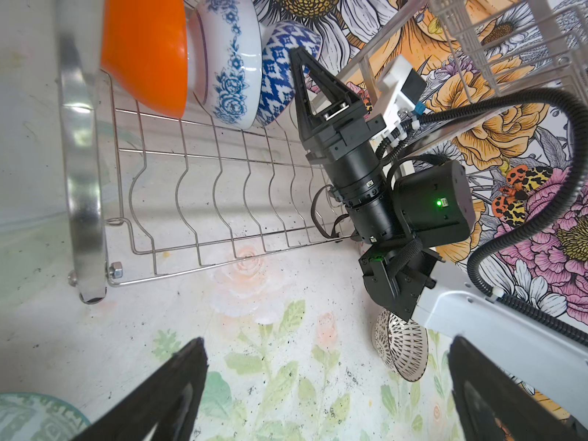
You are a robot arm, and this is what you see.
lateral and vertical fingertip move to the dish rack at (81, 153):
Left: 4.4 inches, then up: 2.4 inches.
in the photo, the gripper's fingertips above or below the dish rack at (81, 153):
Below.
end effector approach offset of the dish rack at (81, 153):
2.0 inches.
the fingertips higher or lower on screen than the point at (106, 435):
Higher.
